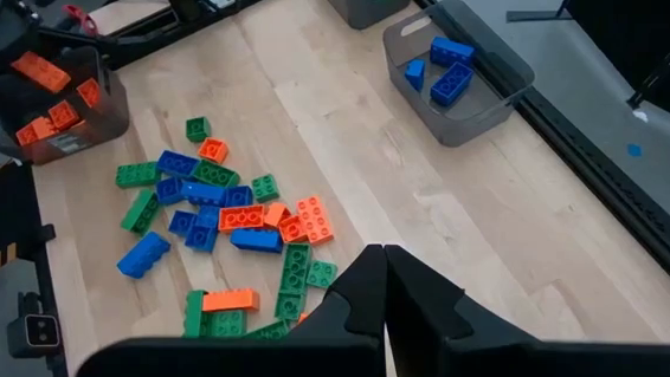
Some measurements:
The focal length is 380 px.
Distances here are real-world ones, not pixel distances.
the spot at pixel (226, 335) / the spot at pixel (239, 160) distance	0.258 m
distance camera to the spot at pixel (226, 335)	0.486 m
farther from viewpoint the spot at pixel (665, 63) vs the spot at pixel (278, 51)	the spot at pixel (665, 63)
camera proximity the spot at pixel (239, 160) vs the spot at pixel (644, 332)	the spot at pixel (644, 332)
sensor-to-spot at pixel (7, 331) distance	0.489 m
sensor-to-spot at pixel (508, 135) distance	0.553 m
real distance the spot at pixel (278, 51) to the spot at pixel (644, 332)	0.671 m
